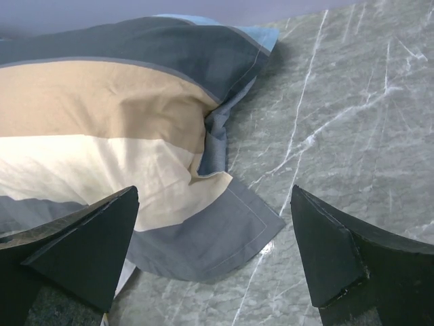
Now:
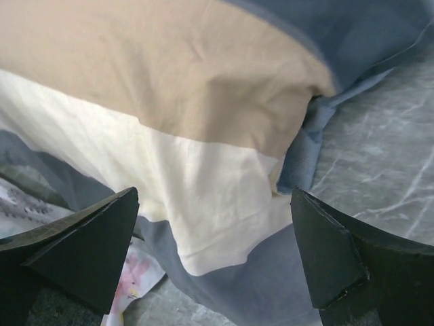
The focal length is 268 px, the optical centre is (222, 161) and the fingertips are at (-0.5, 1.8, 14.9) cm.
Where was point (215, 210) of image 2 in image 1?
[144, 181]
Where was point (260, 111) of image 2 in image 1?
[162, 118]
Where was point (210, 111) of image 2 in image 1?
[125, 119]
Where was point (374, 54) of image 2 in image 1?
[229, 74]
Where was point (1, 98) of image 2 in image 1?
out of view
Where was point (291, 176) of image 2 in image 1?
[210, 165]
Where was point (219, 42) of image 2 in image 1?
[125, 84]
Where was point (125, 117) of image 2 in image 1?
[76, 136]
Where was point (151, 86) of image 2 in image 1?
[88, 114]
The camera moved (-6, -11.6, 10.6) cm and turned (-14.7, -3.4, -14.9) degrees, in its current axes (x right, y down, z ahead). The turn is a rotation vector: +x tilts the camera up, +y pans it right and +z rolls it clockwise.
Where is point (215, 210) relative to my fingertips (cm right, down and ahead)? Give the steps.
Match in image 1: (144, 181)
Lens distortion: small
Without the rotation = (144, 181) rotated by (14.7, 3.4, 14.9) degrees = (166, 94)
Disparity in y = 94 − 210 = -116 px
Pixels from centre = 94 − 161 = -67 px
Depth = (focal length × move down − pixels from centre × move ahead) ÷ disparity = (268 × (-11.6) − (-67) × 10.6) ÷ (-116) = (-3108.8 − (-710.2)) ÷ (-116) = -2398.6 ÷ (-116) = 20.7 cm
Right of the camera = (x − centre x) × depth ÷ focal length = (215 − 222) × 20.7 ÷ 268 = -0.5 cm
Down from the camera = (y − centre y) × depth ÷ focal length = (210 − 161) × 20.7 ÷ 268 = 3.8 cm
From the fingertips = (right, down, depth) − fingertips = (-0.5, 3.8, 20.7) − (-0.5, 1.8, 14.9) = (0.0, 2.0, 5.8) cm
Between the fingers? no
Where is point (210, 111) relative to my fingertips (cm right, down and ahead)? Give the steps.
Match in image 1: (125, 119)
Lens distortion: small
Without the rotation = (125, 119) rotated by (14.7, 3.4, 14.9) degrees = (159, 22)
Disparity in y = 22 − 111 = -89 px
Pixels from centre = 22 − 161 = -139 px
Depth = (focal length × move down − pixels from centre × move ahead) ÷ disparity = (268 × (-11.6) − (-139) × 10.6) ÷ (-89) = (-3108.8 − (-1473.4)) ÷ (-89) = -1635.4 ÷ (-89) = 18.4 cm
Right of the camera = (x − centre x) × depth ÷ focal length = (210 − 222) × 18.4 ÷ 268 = -0.8 cm
Down from the camera = (y − centre y) × depth ÷ focal length = (111 − 161) × 18.4 ÷ 268 = -3.4 cm
From the fingertips = (right, down, depth) − fingertips = (-0.8, -3.4, 18.4) − (-0.5, 1.8, 14.9) = (-0.3, -5.2, 3.5) cm
Between the fingers? no
